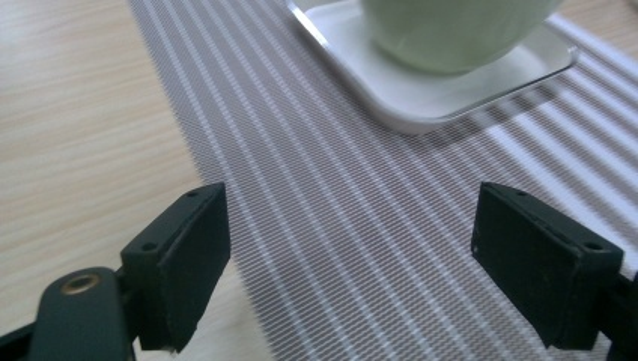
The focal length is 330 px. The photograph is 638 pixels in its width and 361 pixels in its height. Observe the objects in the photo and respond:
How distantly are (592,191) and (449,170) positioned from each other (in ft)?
0.244

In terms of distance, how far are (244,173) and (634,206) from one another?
0.196 m

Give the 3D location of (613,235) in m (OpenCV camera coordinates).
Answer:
(0.139, 0.026, 0.154)

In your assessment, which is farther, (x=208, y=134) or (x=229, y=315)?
(x=208, y=134)

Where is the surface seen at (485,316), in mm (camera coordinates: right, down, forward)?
(66, 54, 130)

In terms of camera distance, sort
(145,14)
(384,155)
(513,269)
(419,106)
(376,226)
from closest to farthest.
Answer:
1. (513,269)
2. (376,226)
3. (384,155)
4. (419,106)
5. (145,14)

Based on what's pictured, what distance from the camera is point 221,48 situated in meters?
0.213

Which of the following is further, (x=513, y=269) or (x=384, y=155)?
(x=384, y=155)

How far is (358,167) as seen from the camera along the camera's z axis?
0.167m

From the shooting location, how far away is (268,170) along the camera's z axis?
0.532ft

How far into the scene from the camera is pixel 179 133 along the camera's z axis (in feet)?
0.564

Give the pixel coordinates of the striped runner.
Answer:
[361, 248]

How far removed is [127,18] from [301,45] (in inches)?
4.88

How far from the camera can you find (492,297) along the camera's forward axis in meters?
0.134

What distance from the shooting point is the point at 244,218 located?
14.7 centimetres

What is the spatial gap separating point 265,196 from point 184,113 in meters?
0.071

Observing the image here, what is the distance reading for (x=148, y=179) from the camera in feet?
0.509

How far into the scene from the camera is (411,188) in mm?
161

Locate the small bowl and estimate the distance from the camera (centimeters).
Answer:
[452, 29], 15.6 centimeters
